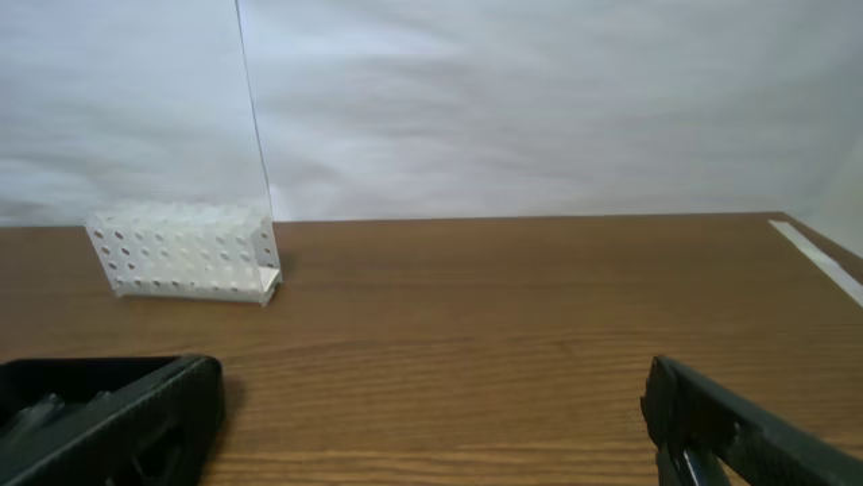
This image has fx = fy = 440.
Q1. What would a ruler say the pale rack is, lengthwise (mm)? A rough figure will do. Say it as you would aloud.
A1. one hundred eighty-eight millimetres

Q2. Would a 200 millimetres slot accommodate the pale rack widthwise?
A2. yes

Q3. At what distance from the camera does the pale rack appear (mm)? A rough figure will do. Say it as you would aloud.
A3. four hundred sixty millimetres

